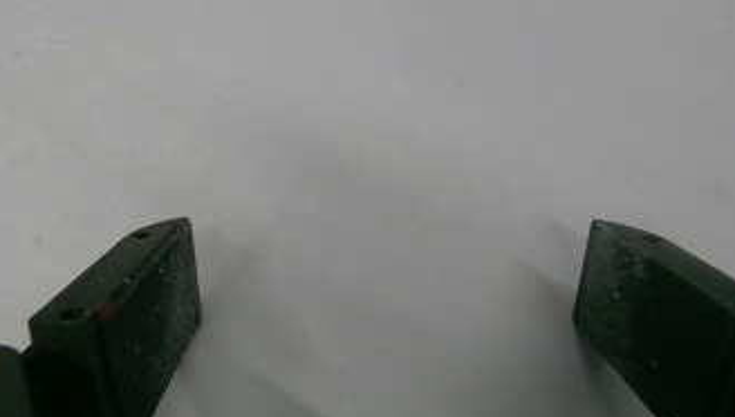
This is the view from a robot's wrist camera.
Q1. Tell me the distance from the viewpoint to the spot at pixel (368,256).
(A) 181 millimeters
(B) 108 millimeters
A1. (B) 108 millimeters

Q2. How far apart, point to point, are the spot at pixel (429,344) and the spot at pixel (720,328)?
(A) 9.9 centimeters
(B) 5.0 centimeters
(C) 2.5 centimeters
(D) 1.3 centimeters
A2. (B) 5.0 centimeters

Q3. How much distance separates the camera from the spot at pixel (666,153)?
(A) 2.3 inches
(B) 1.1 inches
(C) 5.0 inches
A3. (C) 5.0 inches

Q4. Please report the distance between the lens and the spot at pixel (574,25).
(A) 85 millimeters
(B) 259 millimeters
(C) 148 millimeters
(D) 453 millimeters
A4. (C) 148 millimeters

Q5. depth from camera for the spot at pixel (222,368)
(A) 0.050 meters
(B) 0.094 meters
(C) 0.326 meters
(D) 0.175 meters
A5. (B) 0.094 meters

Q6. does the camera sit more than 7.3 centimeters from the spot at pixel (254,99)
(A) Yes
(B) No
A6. (A) Yes

